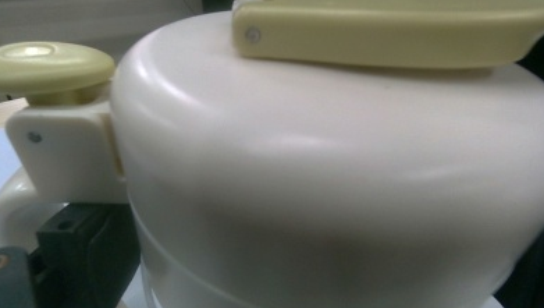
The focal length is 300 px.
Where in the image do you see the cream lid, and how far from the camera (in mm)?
(333, 180), 44 mm

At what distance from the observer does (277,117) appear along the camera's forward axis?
4.8 centimetres

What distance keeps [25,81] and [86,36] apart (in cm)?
137.5

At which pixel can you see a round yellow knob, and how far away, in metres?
(39,66), 0.056 metres

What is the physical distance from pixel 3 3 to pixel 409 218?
4.608 feet

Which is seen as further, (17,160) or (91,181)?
(17,160)

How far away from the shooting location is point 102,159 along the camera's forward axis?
2.44 inches

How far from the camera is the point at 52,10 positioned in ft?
3.502

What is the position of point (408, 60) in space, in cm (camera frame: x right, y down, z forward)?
(2.5, -1.7, 5.6)

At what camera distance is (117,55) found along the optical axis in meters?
1.259

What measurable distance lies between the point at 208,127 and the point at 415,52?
4.0 cm

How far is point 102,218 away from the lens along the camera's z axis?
0.065 m

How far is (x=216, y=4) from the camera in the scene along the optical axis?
1.213 metres

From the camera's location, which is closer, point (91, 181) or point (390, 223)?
point (390, 223)

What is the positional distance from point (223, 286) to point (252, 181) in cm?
2.4

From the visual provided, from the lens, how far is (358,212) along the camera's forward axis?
0.044 meters

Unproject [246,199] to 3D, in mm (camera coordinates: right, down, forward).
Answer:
(-4, 7, 45)

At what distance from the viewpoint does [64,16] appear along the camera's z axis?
1.096 metres
